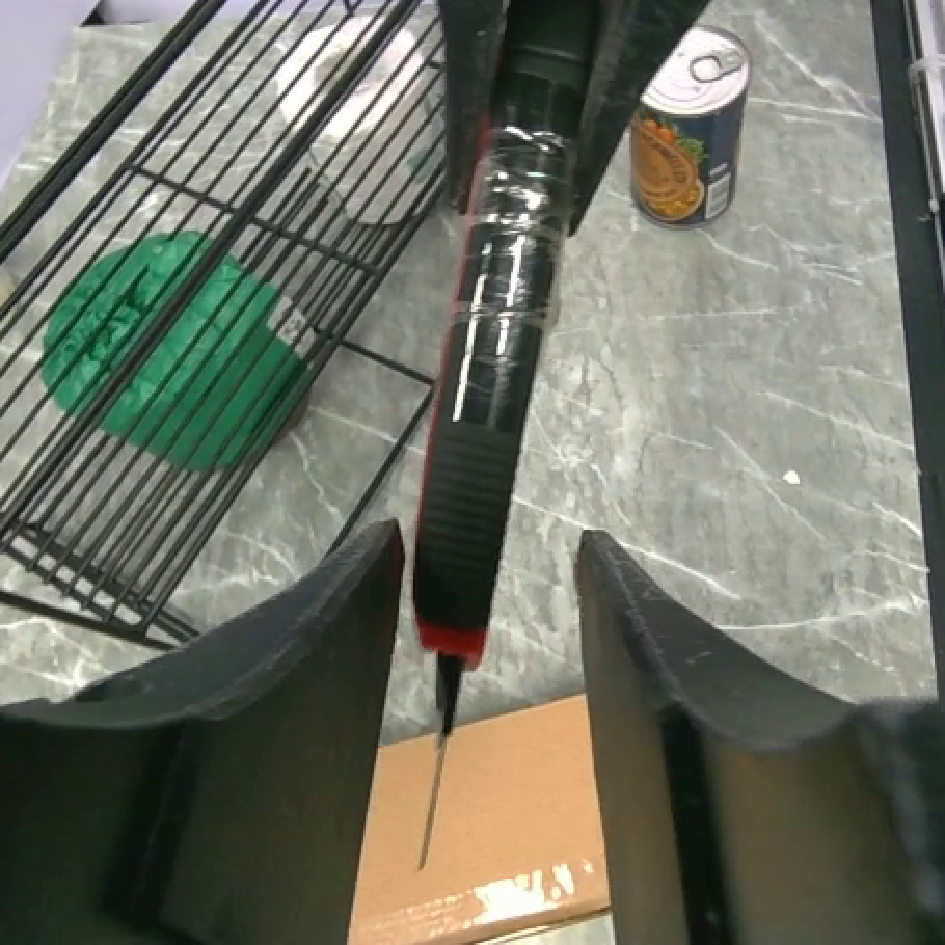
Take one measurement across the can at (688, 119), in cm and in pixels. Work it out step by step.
Real size ≈ 12.3 cm
Opposite edges: (674, 225), (701, 25)
Size in pixels = √((701 − 674)² + (225 − 25)²) = 202 px
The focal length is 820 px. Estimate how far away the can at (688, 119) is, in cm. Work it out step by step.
Depth = focal length × real size ÷ size in pixels = 820 × 12.3 ÷ 202 = 49.9 cm
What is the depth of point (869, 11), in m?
0.62
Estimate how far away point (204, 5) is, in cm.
35.9
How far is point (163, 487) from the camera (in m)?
0.54
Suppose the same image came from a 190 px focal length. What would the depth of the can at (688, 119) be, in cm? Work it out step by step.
Depth = focal length × real size ÷ size in pixels = 190 × 12.3 ÷ 202 = 11.6 cm
